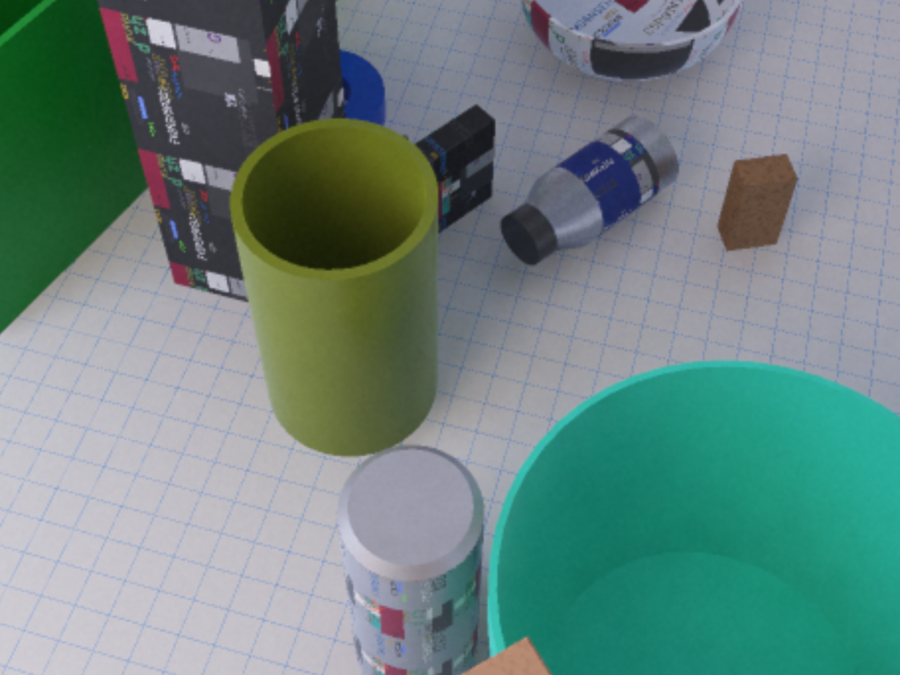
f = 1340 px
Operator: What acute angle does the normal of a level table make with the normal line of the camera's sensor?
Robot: Roughly 33 deg.
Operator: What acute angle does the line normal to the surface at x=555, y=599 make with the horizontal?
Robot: Roughly 20 deg.
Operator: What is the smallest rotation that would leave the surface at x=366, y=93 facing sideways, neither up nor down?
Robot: Roughly 90 deg.
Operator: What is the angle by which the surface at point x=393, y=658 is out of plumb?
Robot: Roughly 0 deg.
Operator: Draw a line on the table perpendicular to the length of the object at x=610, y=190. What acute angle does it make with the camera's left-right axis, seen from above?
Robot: Roughly 49 deg.
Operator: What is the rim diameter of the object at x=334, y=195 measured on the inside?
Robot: Roughly 7.6 centimeters.
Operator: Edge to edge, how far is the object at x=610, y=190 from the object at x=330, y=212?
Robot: Roughly 6.8 centimeters.
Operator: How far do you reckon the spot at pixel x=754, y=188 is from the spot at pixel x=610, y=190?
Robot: Roughly 7.3 centimeters.
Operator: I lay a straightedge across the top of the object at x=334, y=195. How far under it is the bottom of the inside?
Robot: Roughly 13.9 centimeters.
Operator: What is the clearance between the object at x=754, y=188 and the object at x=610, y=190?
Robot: Roughly 2.9 centimeters.
